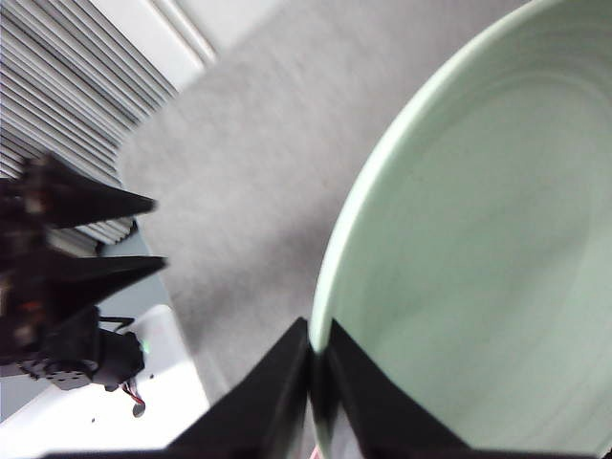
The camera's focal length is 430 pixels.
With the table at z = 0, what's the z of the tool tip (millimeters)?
325

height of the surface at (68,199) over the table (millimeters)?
271

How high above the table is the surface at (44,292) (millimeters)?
270

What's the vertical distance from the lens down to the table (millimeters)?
440

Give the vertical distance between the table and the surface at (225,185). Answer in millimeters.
0

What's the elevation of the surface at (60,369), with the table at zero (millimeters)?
116

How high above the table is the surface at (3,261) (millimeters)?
286

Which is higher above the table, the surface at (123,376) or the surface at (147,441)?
surface at (123,376)

